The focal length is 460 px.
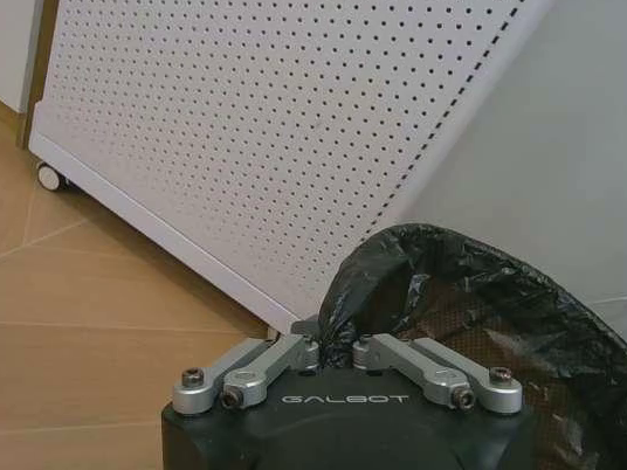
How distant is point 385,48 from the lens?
479 mm

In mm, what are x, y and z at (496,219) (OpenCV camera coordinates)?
(404, -35, 1026)

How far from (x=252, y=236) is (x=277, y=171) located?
4.12 inches

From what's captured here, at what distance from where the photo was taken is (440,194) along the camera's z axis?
3.454 ft

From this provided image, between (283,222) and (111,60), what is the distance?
1.049 ft

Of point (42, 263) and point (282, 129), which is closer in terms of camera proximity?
point (282, 129)

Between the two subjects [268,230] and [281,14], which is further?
[268,230]

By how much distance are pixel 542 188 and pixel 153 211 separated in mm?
773

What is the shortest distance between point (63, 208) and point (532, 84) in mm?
892

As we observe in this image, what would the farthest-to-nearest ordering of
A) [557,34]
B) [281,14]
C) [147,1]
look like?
[557,34]
[147,1]
[281,14]

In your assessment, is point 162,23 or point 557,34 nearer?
point 162,23

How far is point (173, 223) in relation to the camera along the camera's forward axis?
26.48 inches

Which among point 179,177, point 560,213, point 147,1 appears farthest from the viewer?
point 560,213

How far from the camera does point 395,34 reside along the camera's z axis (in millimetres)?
470

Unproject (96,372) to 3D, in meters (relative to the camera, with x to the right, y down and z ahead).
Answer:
(-0.266, 0.168, 0.564)

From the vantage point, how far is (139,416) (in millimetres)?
547

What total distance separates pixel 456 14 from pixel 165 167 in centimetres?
41.6

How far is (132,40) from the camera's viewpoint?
58.6cm

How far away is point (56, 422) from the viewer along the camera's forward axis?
50.0 centimetres

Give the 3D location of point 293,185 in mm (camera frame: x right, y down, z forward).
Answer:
(-26, -62, 578)

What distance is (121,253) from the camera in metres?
0.735

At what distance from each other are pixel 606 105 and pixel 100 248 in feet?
3.091

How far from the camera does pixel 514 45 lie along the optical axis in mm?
451
